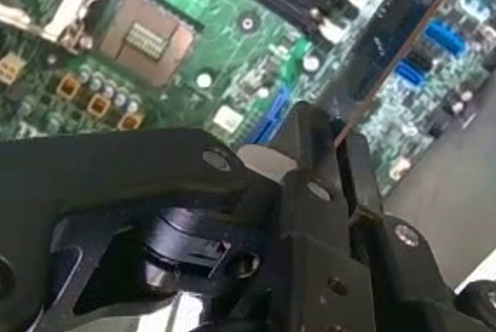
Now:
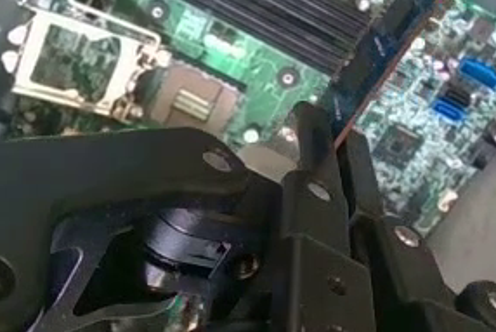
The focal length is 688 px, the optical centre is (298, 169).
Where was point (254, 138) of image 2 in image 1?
[207, 83]
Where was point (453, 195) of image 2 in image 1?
[406, 164]
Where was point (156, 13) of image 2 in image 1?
out of view
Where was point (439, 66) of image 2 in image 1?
hidden
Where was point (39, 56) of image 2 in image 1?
out of view
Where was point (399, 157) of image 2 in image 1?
hidden
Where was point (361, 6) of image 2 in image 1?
out of view
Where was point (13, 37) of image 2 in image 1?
out of view
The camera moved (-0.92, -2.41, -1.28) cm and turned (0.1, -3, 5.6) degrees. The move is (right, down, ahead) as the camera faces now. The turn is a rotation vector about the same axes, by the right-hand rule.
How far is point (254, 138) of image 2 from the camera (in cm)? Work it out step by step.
Match in image 1: (207, 83)
Lens distortion: small
With the camera's turn undone = (207, 83) rotated by (-0.1, 3, -5.6) degrees = (236, 92)
Parallax in y = 92 - 138 = -46 px
Pixels from centre = 92 - 169 = -77 px
Depth = (focal length * move down - pixels from centre * move ahead) / parallax = (688 * (-2.41) - (-77) * (-1.28)) / (-46) = (-1658.08 - 98.56) / (-46) = -1756.64 / (-46) = 38.2 cm
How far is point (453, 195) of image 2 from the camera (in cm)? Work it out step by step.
Match in image 1: (406, 164)
Lens distortion: small
With the camera's turn undone = (406, 164) rotated by (-0.1, 3, -5.6) degrees = (442, 153)
Parallax in y = 153 - 195 = -42 px
Pixels from centre = 153 - 169 = -16 px
Depth = (focal length * move down - pixels from centre * move ahead) / parallax = (688 * (-2.41) - (-16) * (-1.28)) / (-42) = (-1658.08 - 20.48) / (-42) = -1678.56 / (-42) = 40.0 cm
